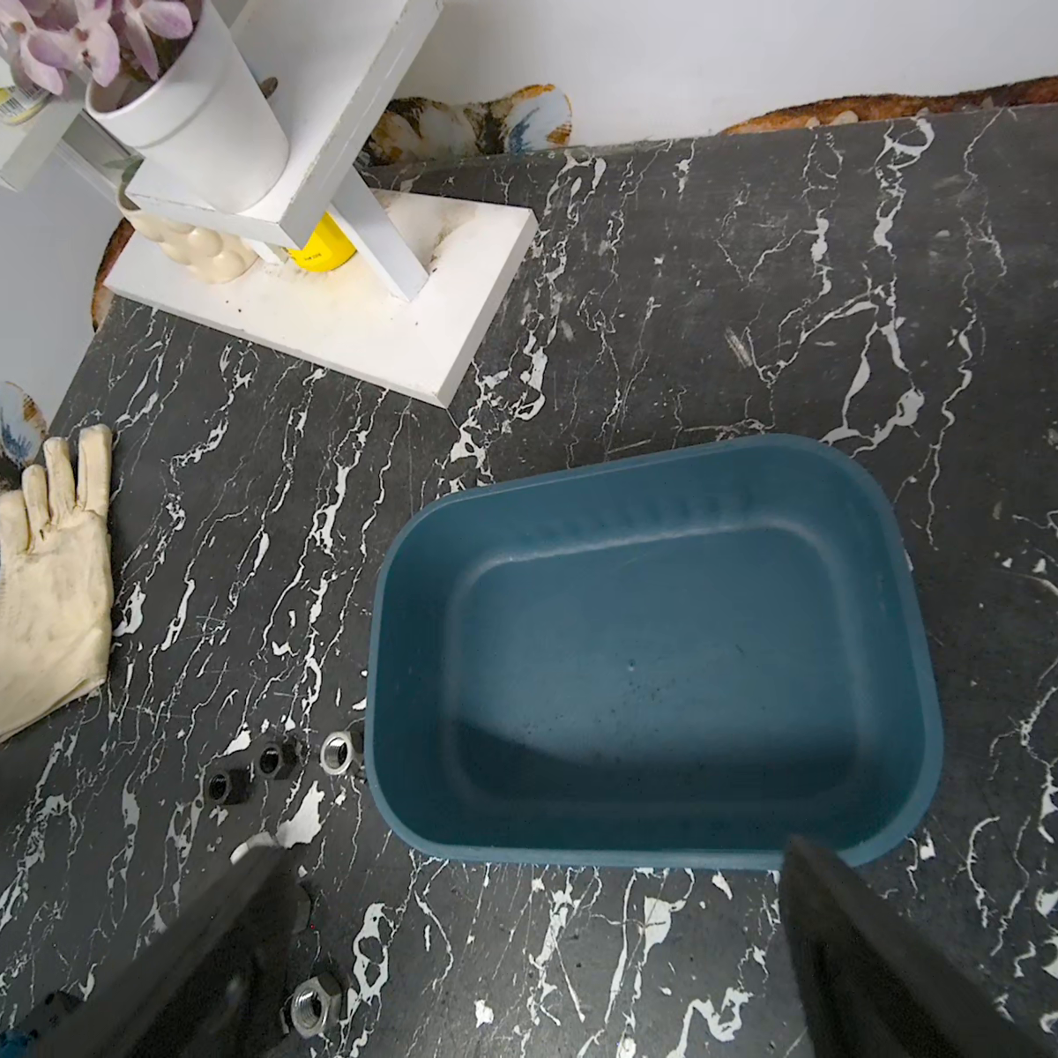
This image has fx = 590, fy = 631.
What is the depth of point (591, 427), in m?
0.376
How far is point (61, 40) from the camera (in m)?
0.214
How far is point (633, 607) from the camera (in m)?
0.327
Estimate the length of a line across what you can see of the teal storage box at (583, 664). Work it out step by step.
Actual span ≈ 24.6 cm
Opposite edges: (368, 678), (927, 643)
Apparent span = √((927 − 368)² + (678 − 643)²) = 560 px
